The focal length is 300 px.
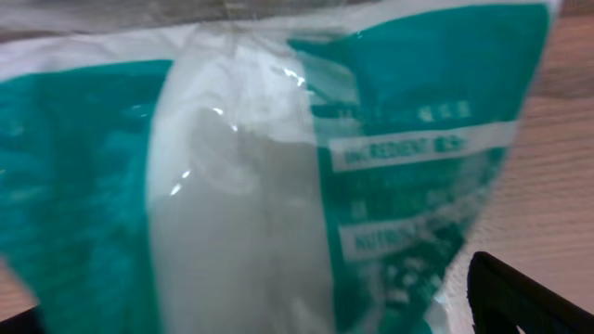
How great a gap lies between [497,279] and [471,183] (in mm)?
29

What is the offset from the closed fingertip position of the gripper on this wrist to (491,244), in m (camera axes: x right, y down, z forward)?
(0.067, -0.007, 0.008)

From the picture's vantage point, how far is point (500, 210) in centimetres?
9.8

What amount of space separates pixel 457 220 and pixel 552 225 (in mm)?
33

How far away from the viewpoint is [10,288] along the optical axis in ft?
0.36

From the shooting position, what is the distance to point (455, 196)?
96mm

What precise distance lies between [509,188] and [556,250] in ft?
0.12

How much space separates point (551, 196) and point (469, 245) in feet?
0.10

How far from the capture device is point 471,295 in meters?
0.09

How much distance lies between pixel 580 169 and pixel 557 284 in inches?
1.97

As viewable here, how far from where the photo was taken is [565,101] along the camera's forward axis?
0.08m

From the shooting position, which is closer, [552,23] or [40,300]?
[552,23]

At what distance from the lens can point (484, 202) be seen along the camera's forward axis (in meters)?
0.10

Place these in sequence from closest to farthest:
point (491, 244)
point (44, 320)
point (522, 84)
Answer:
point (44, 320)
point (522, 84)
point (491, 244)

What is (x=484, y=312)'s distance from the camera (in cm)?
8.5

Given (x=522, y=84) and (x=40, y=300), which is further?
(x=40, y=300)

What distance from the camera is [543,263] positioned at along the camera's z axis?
0.11 metres

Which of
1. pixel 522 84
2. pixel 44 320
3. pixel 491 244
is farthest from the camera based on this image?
pixel 491 244

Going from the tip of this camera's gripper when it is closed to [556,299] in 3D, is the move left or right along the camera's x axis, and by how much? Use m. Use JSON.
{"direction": "right", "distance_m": 0.058}

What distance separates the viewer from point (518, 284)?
7.4 centimetres

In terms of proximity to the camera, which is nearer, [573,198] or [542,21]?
[542,21]

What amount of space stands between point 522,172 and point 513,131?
0.01 metres

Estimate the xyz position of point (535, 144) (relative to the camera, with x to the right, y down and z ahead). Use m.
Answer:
(0.069, -0.007, 0.087)

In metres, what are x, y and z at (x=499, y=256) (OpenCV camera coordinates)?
(0.071, 0.032, 0.106)

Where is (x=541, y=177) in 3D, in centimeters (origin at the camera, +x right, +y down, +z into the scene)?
(7.5, 0.3, 9.2)

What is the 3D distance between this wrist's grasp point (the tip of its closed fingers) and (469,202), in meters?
0.06
